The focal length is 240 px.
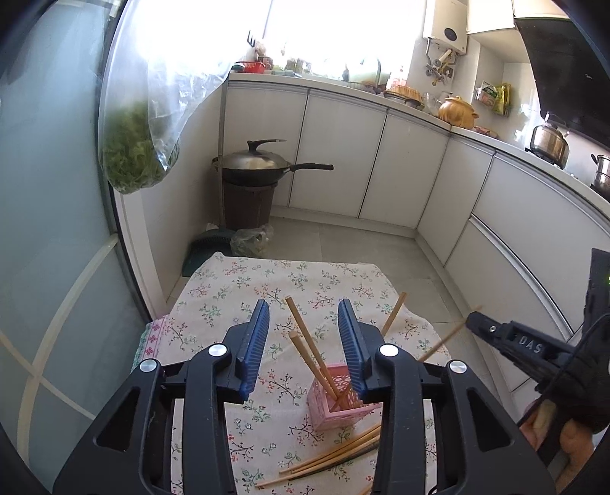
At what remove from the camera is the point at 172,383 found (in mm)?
63

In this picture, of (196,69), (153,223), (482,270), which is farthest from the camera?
(482,270)

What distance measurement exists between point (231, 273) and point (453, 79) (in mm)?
2051

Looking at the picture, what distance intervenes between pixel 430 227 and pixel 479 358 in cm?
79.0

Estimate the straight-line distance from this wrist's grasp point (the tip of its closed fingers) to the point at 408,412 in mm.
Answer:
87

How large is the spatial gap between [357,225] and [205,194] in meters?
0.874

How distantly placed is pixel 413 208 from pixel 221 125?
114.0cm

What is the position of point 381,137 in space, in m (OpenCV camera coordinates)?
(0.394, -0.575, 1.067)

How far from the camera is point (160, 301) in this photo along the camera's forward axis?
457 millimetres

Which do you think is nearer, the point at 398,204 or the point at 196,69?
the point at 196,69

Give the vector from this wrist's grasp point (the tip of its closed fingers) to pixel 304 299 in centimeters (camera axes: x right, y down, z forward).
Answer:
(-0.2, 7.5, 37.8)

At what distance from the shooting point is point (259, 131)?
1039 millimetres

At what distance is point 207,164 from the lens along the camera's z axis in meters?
0.969

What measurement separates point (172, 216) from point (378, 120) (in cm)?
102.5

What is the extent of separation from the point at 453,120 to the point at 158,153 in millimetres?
1351

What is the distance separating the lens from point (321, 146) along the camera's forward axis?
109.8 centimetres

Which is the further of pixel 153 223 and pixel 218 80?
pixel 153 223

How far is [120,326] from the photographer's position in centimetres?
30.9

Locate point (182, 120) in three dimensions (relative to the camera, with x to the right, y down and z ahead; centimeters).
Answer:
(-12.6, -13.2, 19.0)

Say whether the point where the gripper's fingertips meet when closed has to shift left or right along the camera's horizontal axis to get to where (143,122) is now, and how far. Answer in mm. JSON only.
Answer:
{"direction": "left", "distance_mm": 157}

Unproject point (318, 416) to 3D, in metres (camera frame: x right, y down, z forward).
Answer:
(0.018, 0.224, 0.256)

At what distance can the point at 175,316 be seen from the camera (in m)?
0.405

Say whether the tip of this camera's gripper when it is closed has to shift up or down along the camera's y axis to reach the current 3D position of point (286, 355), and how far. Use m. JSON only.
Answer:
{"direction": "down", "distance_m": 0.156}

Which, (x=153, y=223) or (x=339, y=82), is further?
(x=339, y=82)

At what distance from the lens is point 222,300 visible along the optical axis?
0.460 metres

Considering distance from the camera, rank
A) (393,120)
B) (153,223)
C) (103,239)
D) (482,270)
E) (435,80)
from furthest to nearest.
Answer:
(435,80) → (393,120) → (482,270) → (153,223) → (103,239)

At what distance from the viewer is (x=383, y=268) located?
1.139 m
